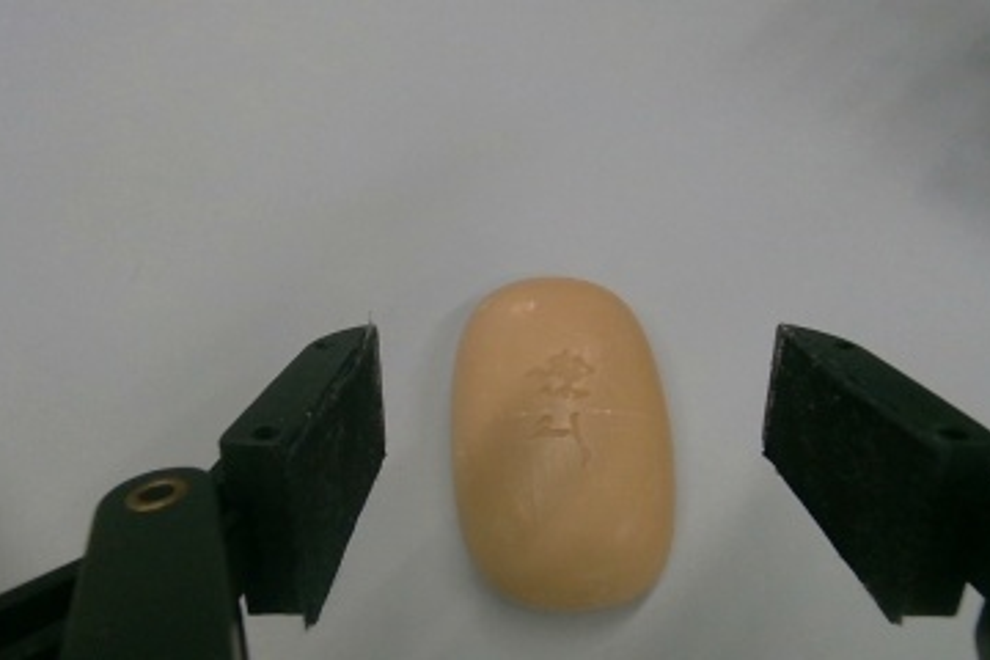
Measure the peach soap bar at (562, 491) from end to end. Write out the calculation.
Actual size ≈ 8.7 cm
Edge pixels: (562, 279), (562, 609)
Apparent size = 609 - 279 = 330 px
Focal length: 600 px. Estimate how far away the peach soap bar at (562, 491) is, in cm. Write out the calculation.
Depth = focal length · actual size / apparent size = 600 · 8.7 / 330 = 15.8 cm
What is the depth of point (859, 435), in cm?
7.7
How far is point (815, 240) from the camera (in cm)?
21.1
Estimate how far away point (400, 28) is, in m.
0.262
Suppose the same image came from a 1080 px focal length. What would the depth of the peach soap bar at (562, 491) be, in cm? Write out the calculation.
Depth = focal length · actual size / apparent size = 1080 · 8.7 / 330 = 28.5 cm
